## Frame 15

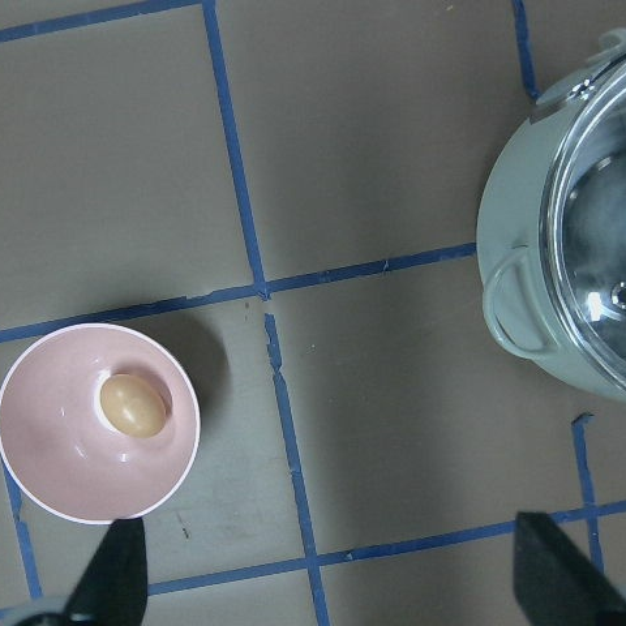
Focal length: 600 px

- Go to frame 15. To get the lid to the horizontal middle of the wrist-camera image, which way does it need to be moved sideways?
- left
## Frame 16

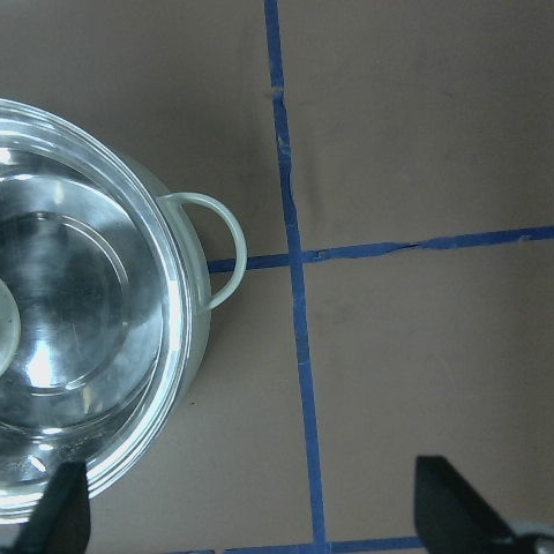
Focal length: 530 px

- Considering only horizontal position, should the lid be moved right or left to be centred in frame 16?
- right
